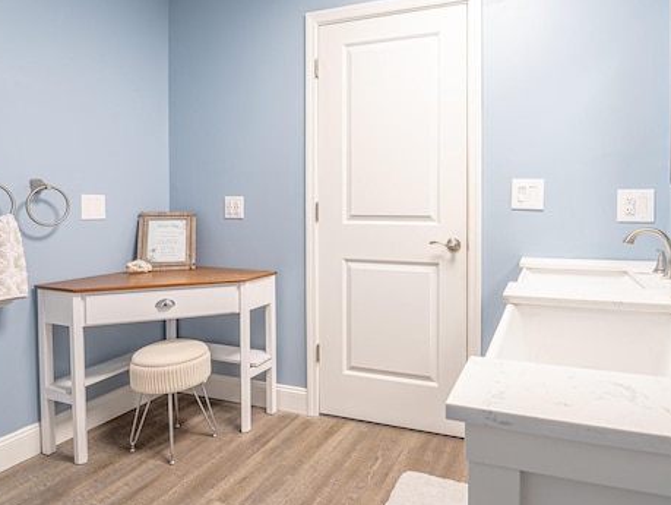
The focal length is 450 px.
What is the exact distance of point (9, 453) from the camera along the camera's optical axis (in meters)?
2.03

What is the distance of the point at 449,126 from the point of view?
6.54 ft

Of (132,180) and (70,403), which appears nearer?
(70,403)

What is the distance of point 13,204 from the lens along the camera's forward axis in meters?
1.92

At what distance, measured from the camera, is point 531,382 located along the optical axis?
62cm

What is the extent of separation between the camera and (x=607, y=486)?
0.49 meters

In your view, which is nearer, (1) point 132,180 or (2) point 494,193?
(2) point 494,193

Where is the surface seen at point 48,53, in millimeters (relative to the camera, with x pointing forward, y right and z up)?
(2106, -1282, 904)

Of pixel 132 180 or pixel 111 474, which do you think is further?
pixel 132 180

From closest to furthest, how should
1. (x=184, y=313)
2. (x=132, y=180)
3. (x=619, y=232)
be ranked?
(x=619, y=232) → (x=184, y=313) → (x=132, y=180)

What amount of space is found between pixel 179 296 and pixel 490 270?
143 centimetres

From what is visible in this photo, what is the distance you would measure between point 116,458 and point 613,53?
271cm

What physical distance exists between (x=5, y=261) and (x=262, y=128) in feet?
4.15

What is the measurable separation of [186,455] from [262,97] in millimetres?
1775

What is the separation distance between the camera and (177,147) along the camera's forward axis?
2697 millimetres

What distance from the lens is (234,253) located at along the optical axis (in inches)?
101

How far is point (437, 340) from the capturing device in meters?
2.11

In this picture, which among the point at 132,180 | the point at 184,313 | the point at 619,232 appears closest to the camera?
the point at 619,232

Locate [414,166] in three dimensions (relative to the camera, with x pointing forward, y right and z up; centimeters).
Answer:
(208, 38, 41)

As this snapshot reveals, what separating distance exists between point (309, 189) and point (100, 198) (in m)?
1.05

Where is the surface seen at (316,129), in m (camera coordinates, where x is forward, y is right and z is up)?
(2.29, -0.09, 0.64)

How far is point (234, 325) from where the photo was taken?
2.60 metres

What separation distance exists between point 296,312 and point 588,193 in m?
1.53
